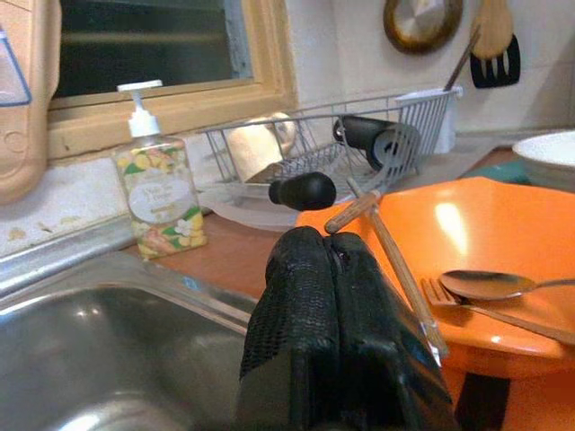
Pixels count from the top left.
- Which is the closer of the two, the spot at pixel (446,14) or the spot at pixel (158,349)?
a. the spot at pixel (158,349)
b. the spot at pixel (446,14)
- a.
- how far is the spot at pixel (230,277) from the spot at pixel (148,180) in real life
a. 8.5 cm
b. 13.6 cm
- b.
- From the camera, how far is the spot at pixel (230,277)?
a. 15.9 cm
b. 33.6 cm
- b.
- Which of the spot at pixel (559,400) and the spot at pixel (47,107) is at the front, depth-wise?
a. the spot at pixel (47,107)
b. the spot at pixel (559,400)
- b.
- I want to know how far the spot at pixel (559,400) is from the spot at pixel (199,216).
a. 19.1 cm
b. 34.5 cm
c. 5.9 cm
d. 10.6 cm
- b.
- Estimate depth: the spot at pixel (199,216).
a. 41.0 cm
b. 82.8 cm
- a.
